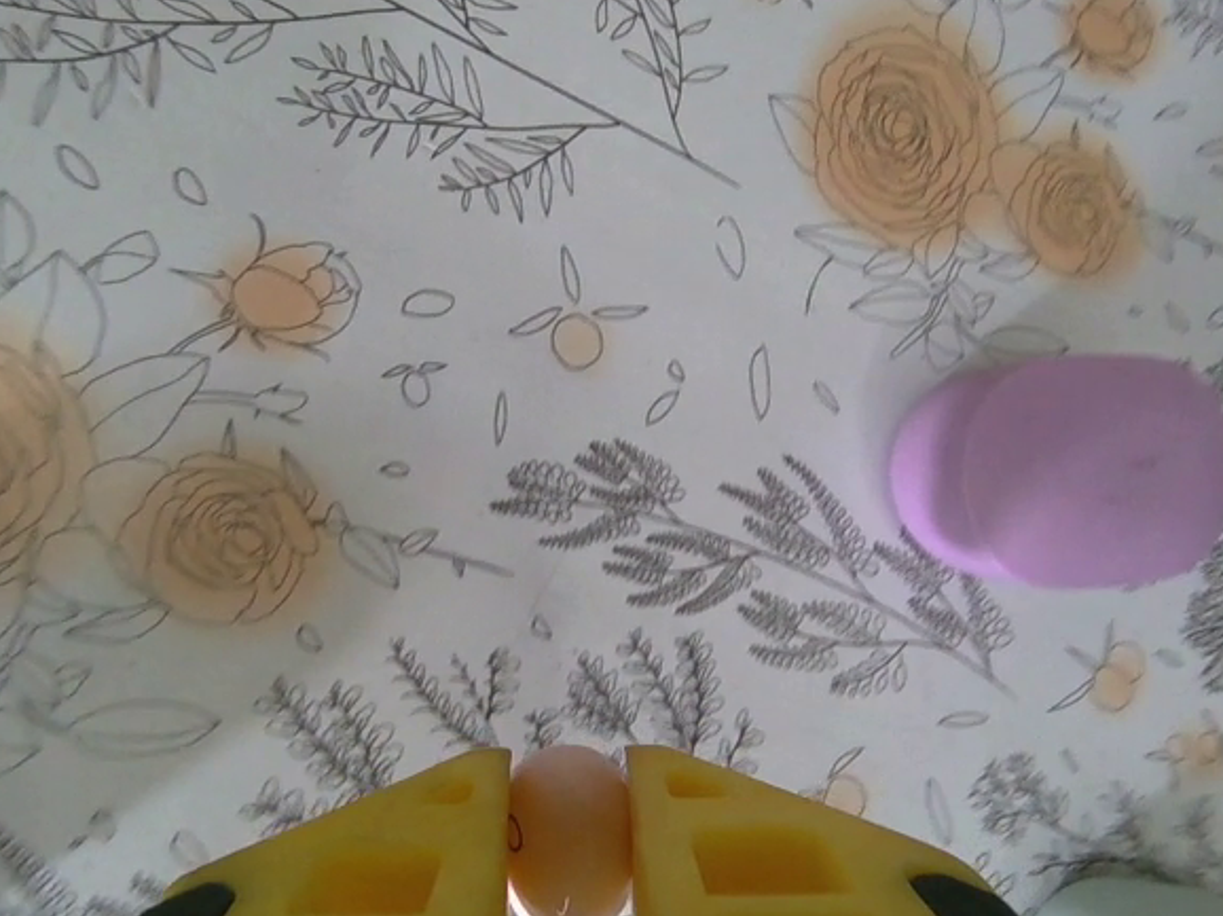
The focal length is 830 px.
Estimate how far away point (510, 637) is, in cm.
13.9
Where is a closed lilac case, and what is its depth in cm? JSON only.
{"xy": [1061, 472], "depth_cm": 13.5}
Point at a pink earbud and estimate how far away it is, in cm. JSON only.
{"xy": [570, 840], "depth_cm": 8.6}
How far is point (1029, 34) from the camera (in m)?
0.164
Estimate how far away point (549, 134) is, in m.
0.140
